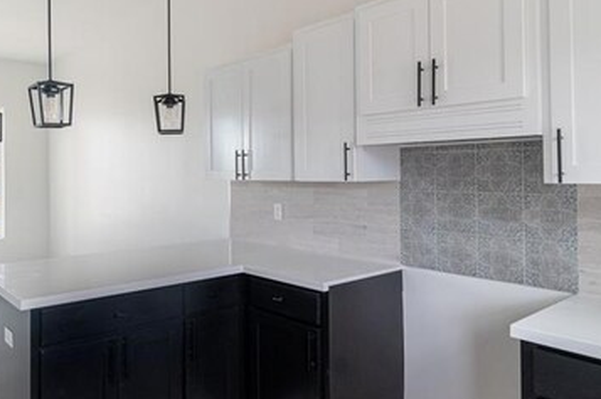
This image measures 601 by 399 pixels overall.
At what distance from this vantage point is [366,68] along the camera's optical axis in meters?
2.50

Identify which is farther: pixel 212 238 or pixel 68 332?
pixel 212 238

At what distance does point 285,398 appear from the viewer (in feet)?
9.01

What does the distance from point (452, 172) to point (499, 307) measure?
68cm

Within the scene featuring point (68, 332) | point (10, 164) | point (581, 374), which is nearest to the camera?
point (581, 374)

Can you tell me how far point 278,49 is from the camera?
2987 mm

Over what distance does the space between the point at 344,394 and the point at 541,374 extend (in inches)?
39.4

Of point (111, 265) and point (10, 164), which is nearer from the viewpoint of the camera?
point (111, 265)

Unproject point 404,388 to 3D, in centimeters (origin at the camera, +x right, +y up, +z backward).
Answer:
(55, -104, -301)

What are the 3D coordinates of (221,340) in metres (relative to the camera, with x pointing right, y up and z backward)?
(-0.45, -0.78, -2.82)

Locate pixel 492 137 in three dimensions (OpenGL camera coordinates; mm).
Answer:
(745, 256, -2142)

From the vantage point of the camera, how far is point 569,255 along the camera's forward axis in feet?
7.86

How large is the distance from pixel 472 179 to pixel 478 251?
1.17ft

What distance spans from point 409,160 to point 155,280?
149 cm

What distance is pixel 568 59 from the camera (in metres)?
1.93

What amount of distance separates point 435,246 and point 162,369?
1553mm

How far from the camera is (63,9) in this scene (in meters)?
4.53

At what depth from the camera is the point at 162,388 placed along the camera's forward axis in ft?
8.43

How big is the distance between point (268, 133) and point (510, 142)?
4.27 ft

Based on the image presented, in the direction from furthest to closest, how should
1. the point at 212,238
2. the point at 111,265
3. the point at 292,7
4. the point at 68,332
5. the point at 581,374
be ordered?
the point at 212,238 > the point at 292,7 > the point at 111,265 > the point at 68,332 > the point at 581,374

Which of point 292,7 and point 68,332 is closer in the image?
point 68,332

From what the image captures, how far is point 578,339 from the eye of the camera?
5.99 ft

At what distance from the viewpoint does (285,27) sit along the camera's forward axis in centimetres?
347
